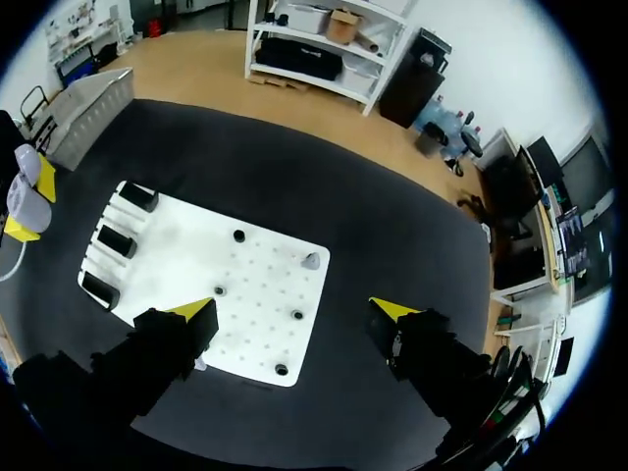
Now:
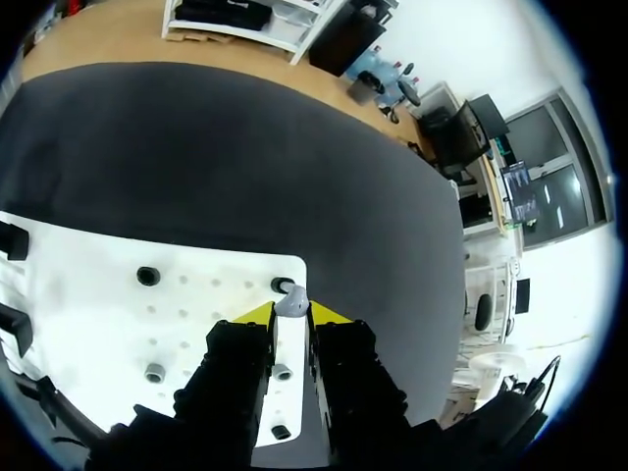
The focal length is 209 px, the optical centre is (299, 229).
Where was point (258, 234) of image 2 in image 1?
[305, 231]
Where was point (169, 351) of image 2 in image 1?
[234, 281]
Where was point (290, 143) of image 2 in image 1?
[335, 184]
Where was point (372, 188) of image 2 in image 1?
[392, 219]
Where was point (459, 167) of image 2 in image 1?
[516, 219]
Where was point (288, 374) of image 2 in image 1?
[301, 315]
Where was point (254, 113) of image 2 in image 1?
[314, 163]
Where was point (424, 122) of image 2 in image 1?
[487, 173]
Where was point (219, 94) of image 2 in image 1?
[293, 148]
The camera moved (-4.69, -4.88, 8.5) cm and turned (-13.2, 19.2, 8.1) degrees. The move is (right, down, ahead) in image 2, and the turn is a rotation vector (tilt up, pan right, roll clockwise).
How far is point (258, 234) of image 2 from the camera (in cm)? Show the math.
Same point in image 1: (305, 231)
Lens distortion: small
Without the rotation = (305, 231) rotated by (13.2, -19.2, -8.1) degrees = (229, 185)
Parallax in y = 185 − 234 = -49 px
Pixels from centre = 185 − 229 = -44 px
Depth = (focal length × move down − pixels from centre × move ahead) ÷ parallax = (209 × (-4.88) − (-44) × 8.5) ÷ (-49) = (-1019.92 − (-374)) ÷ (-49) = -645.92 ÷ (-49) = 13.2 cm
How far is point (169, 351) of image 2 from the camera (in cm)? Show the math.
Same point in image 1: (234, 281)
Lens distortion: too large to triangulate
Depth ≈ 8.7 cm
